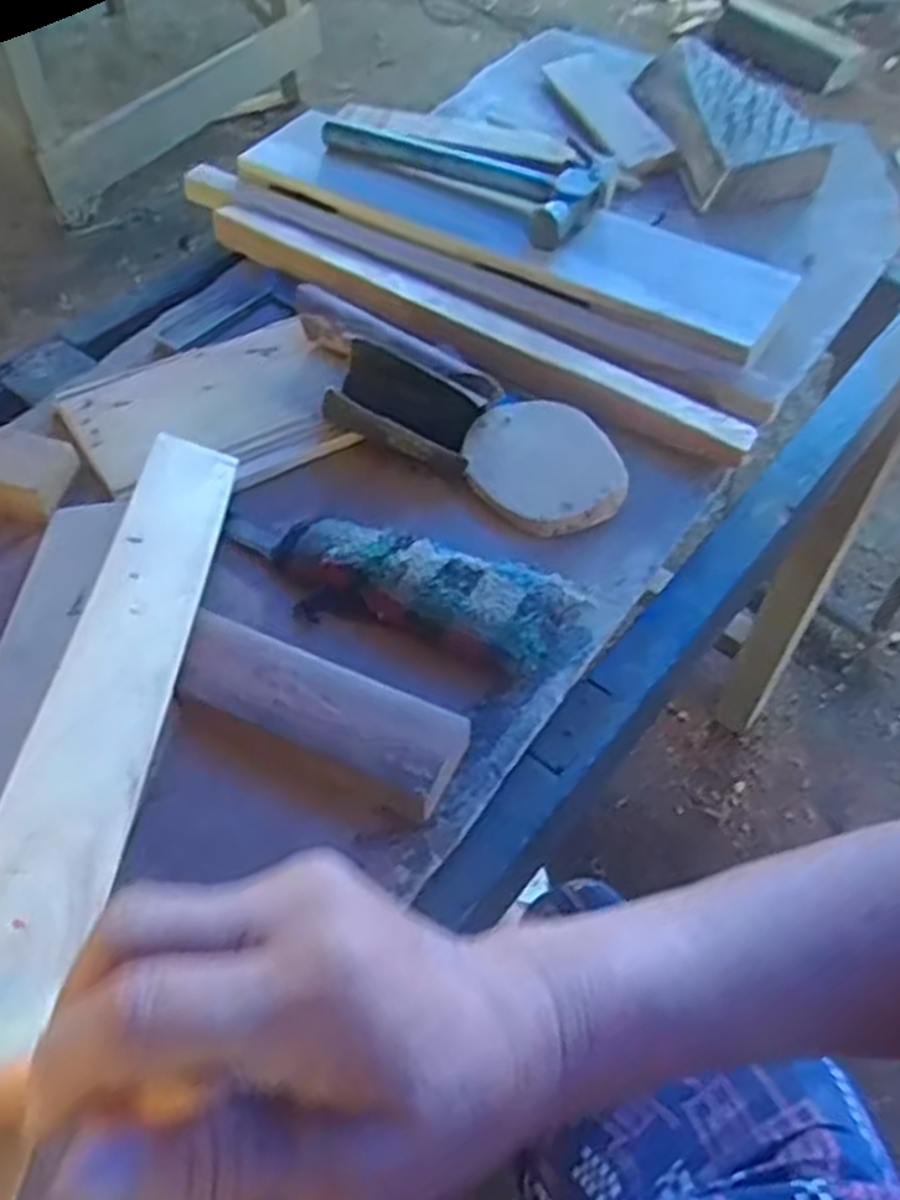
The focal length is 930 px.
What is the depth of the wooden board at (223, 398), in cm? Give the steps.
Endpoints: (78, 451), (344, 366)
Real size ≈ 18.1 cm
Size in pixels = sqrt((344 - 78)^2 + (451 - 366)^2) = 279 px
Depth = focal length * real size / size in pixels = 930 * 18.1 / 279 = 60.3 cm
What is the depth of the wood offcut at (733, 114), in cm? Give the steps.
Endpoints: (651, 61), (805, 196)
Real size ≈ 18.8 cm
Size in pixels = sqrt((805 - 651)^2 + (196 - 61)^2) = 205 px
Depth = focal length * real size / size in pixels = 930 * 18.8 / 205 = 85.3 cm
